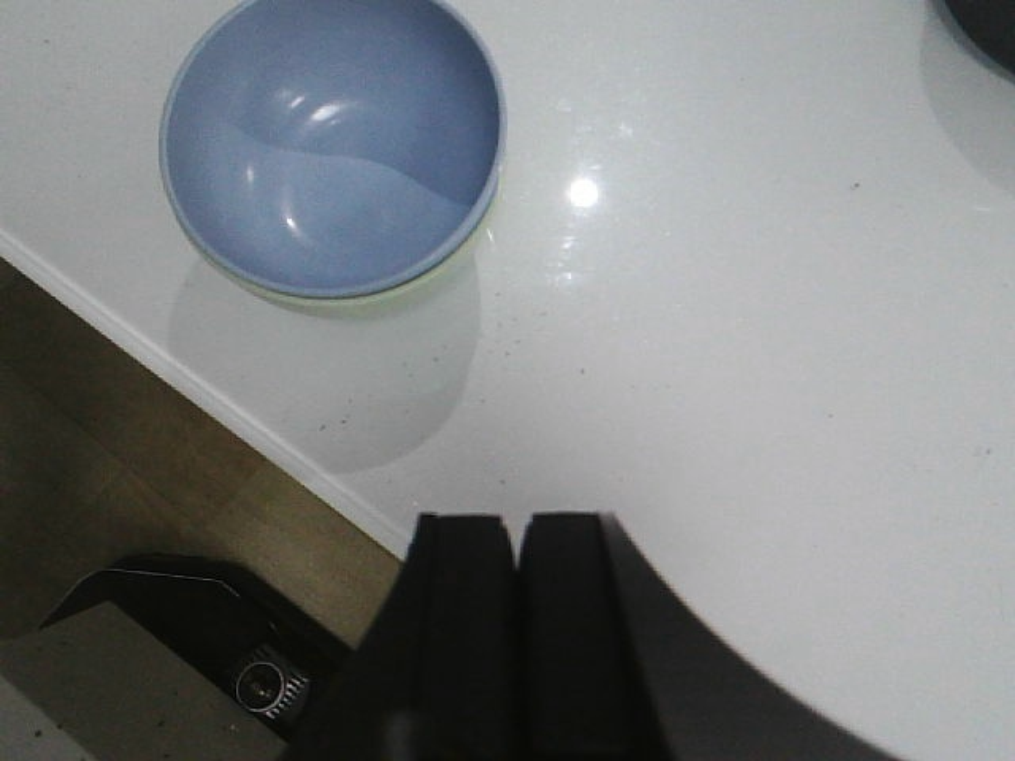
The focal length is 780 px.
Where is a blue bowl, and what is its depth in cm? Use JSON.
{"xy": [329, 143], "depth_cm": 35.6}
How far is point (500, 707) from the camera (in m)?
0.08
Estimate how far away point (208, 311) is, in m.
0.35
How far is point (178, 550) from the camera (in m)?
1.07
